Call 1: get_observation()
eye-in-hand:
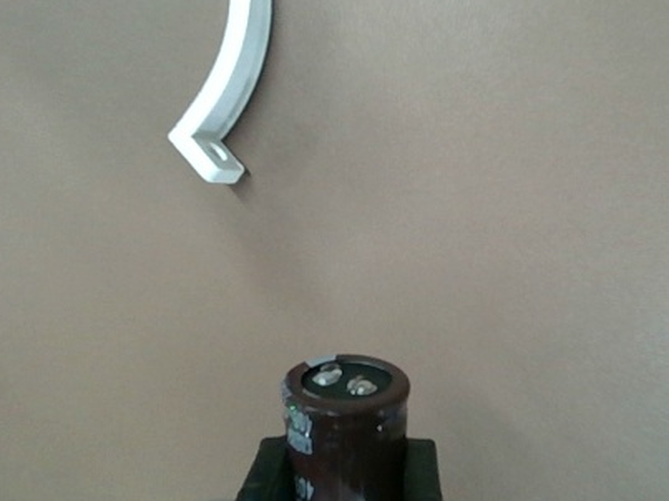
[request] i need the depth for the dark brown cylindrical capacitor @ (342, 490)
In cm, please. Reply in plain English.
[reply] 14.0 cm or so.
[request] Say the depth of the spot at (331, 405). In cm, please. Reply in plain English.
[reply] That's 13.8 cm.
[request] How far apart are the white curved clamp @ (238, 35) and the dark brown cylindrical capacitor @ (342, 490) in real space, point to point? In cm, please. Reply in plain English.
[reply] Best guess: 17.7 cm.
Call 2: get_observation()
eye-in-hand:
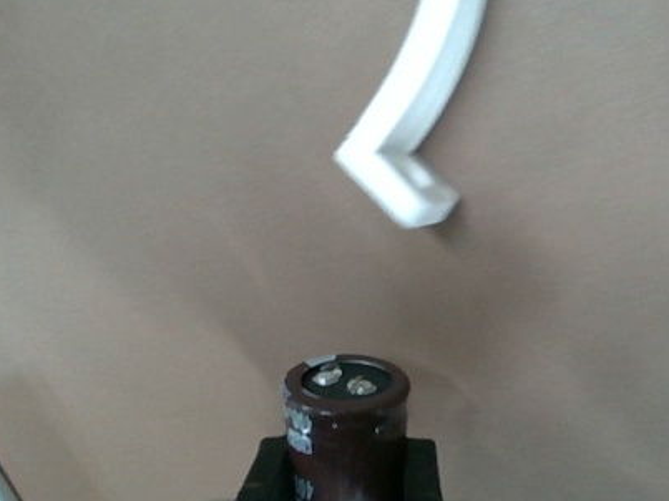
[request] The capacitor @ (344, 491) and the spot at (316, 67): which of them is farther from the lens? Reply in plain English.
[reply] My answer is the spot at (316, 67).
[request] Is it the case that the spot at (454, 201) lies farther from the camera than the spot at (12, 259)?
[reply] no
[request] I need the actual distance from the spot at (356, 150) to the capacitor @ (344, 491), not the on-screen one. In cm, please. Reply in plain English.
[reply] About 7.7 cm.
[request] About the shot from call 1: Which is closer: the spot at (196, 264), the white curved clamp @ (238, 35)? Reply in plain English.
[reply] The white curved clamp @ (238, 35) is closer.
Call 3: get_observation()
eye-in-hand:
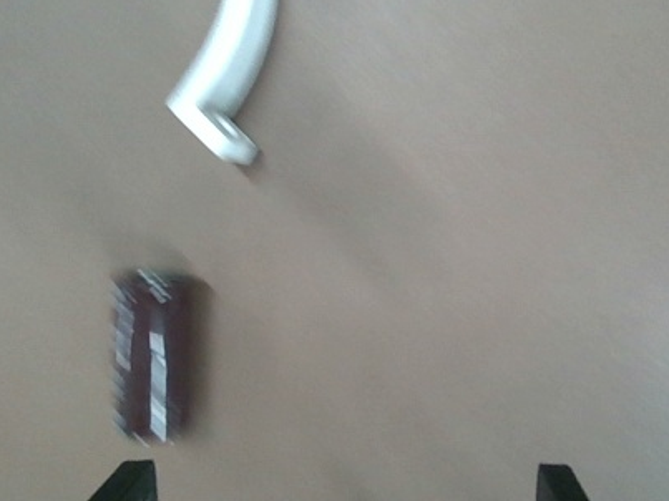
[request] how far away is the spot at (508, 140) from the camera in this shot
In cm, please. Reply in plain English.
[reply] I'd estimate 23.5 cm.
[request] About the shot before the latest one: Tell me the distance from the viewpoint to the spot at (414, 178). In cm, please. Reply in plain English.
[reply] Maybe 15.5 cm.
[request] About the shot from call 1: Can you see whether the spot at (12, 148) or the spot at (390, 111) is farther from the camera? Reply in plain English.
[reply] I think the spot at (12, 148).
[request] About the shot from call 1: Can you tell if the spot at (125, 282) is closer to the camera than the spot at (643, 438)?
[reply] no
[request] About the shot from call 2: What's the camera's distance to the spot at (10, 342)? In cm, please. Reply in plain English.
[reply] It's about 23.8 cm away.
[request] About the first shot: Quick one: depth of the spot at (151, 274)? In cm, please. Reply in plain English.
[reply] The camera is 30.1 cm from the spot at (151, 274).
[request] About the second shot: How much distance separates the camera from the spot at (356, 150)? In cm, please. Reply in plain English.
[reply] Roughly 14.9 cm from the viewpoint.
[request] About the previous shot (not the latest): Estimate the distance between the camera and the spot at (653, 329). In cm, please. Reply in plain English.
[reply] Its depth is about 15.6 cm.
